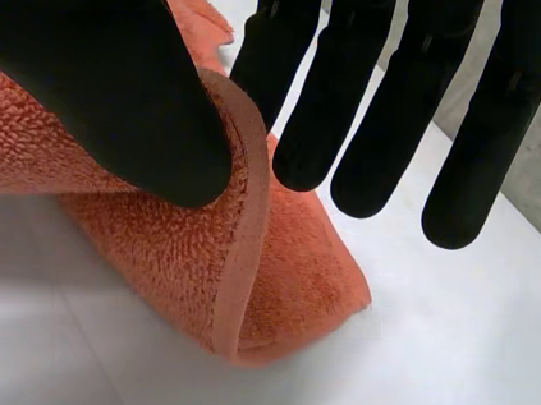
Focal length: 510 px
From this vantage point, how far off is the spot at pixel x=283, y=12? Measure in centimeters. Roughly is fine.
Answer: About 13 centimeters.
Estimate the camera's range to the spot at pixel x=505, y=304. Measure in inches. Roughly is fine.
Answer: 14 inches.
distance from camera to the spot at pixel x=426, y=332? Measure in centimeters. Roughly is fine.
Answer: It's roughly 27 centimeters from the lens.
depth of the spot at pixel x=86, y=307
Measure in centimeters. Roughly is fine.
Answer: Roughly 18 centimeters from the viewpoint.
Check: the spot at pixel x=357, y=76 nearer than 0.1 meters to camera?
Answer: no
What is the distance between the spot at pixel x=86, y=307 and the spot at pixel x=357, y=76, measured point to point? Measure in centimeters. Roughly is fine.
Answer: That's roughly 12 centimeters.
